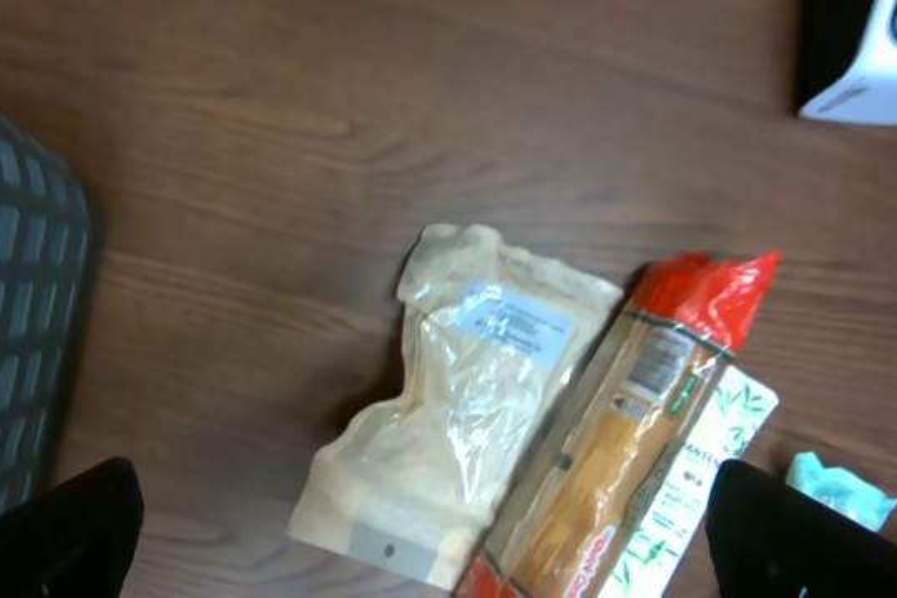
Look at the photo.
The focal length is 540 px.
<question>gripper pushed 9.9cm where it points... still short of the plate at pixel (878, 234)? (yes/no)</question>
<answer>Plate not visible</answer>
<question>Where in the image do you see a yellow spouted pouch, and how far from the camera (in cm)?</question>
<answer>Not in this picture</answer>
